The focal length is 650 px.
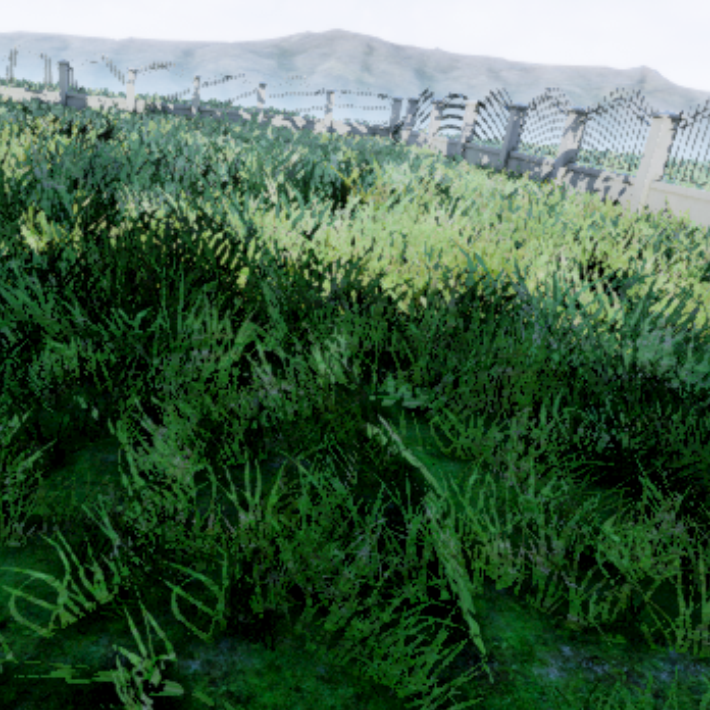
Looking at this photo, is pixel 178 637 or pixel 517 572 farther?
pixel 517 572

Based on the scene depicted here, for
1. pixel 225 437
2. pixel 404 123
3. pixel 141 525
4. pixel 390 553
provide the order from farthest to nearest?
pixel 404 123 > pixel 225 437 > pixel 390 553 > pixel 141 525

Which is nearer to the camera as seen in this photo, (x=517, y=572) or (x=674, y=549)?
(x=517, y=572)

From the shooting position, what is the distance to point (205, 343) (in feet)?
14.3

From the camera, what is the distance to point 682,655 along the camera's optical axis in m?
2.79

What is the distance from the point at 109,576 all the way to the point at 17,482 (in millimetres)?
583

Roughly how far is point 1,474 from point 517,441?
2.70 meters

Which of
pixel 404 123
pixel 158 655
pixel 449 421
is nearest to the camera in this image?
pixel 158 655

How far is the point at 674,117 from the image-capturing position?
1409cm

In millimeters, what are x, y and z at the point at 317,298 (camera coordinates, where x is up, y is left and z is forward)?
(484, 355, 5524)

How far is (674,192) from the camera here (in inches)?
549

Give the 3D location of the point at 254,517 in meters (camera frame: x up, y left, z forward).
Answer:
(-0.68, 0.45, 2.79)

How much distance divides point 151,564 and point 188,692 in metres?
0.48

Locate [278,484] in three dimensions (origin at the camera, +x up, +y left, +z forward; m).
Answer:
(-0.61, 0.38, 3.11)

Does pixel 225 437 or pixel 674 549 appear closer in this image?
pixel 674 549

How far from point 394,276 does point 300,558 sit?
15.3 feet

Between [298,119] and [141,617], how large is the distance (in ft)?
99.2

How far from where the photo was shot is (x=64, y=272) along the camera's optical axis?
5.07 meters

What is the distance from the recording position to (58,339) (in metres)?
4.22

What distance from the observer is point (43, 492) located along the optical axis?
2708 millimetres

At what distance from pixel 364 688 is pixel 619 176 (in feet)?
50.1

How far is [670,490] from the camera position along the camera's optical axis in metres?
3.82

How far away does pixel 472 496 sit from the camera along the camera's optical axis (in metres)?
3.55
